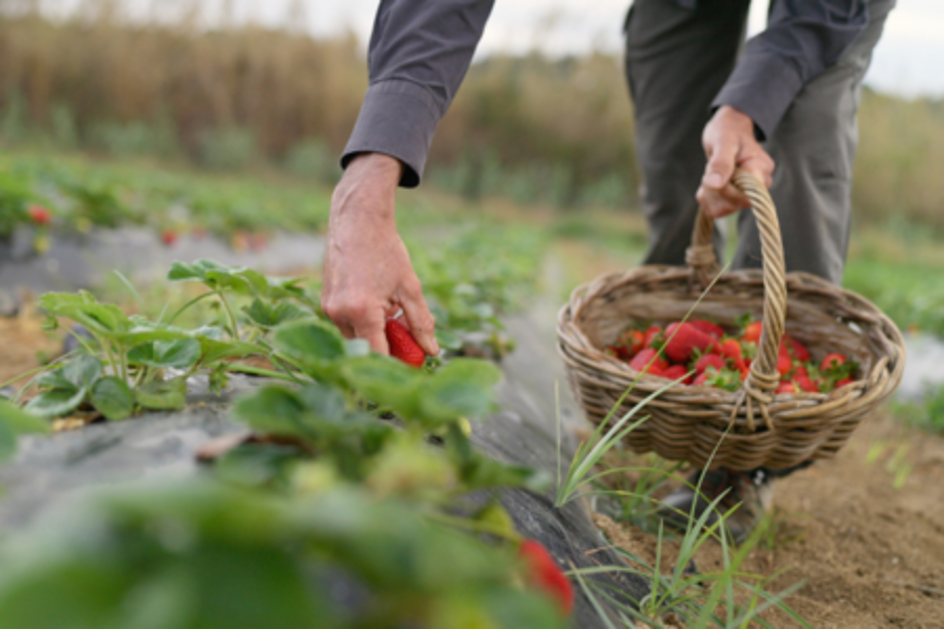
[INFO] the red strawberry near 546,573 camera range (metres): 0.463
